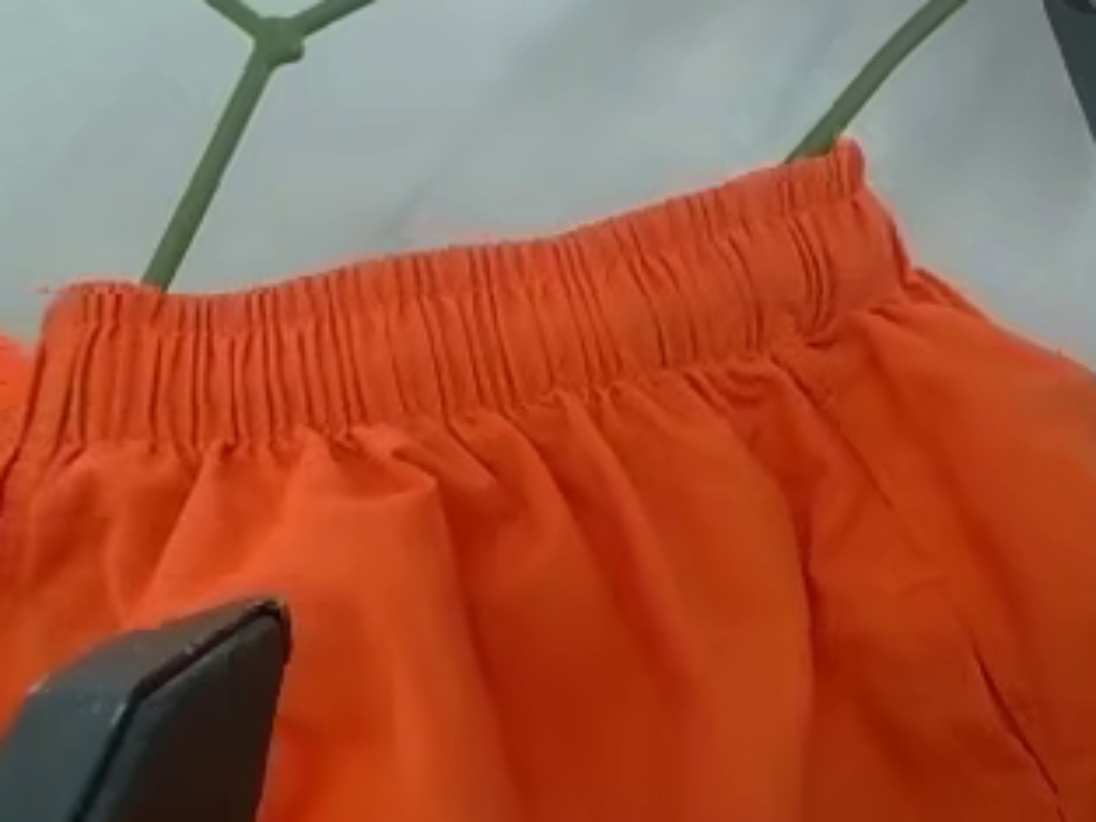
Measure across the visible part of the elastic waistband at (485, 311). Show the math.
Physical size ≈ 15.0 cm
Edge pixels: (32, 394), (893, 237)
Size in the image = √((893 - 32)² + (394 - 237)²) = 875 px
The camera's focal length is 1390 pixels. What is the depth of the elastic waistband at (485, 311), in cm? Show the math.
Depth = focal length × physical size / size in the image = 1390 × 15.0 / 875 = 23.8 cm
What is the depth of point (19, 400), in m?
0.244
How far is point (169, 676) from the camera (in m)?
0.084
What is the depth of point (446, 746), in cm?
19.4
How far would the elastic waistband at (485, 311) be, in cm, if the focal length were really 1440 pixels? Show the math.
Depth = focal length × physical size / size in the image = 1440 × 15.0 / 875 = 24.7 cm
